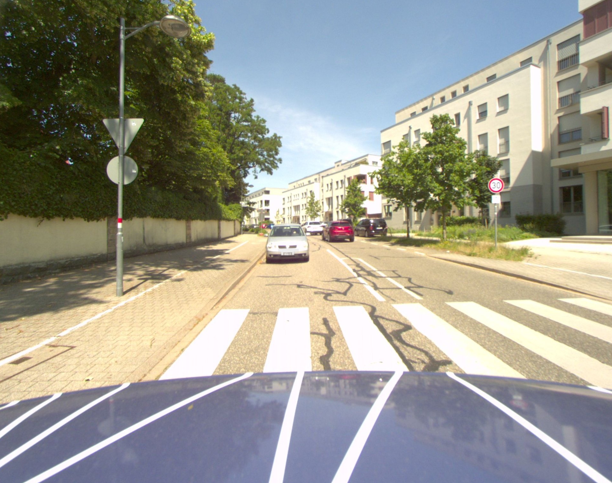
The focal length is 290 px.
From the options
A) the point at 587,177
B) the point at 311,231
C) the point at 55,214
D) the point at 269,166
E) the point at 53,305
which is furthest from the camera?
the point at 269,166

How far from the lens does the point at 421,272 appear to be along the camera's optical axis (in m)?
8.95

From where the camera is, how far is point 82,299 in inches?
242

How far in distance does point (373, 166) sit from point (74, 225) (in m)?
47.6

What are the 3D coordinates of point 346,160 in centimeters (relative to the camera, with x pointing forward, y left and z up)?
(5953, -827, 1684)

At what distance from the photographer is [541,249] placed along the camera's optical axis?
13.5 m

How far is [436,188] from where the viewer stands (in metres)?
13.9

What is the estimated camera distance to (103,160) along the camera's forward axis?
879 centimetres

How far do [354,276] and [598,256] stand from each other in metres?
9.62

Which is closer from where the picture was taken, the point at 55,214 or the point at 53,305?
the point at 53,305

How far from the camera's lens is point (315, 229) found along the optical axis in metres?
30.8

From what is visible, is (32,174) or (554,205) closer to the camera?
(32,174)

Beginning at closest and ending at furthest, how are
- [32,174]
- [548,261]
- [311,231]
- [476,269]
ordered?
[32,174]
[476,269]
[548,261]
[311,231]

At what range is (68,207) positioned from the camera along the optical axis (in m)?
8.01

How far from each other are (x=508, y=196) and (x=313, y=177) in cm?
4848

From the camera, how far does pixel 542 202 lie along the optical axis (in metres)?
24.5

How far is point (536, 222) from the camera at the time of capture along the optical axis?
20.3 meters

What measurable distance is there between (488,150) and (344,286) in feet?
89.5

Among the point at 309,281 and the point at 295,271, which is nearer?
the point at 309,281

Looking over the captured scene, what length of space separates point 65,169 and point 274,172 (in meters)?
27.6

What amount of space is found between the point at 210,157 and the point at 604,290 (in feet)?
54.2

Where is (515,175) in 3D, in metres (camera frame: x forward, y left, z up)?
(24.99, -17.97, 5.69)

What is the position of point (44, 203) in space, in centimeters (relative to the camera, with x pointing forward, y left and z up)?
(731, 673, 98)
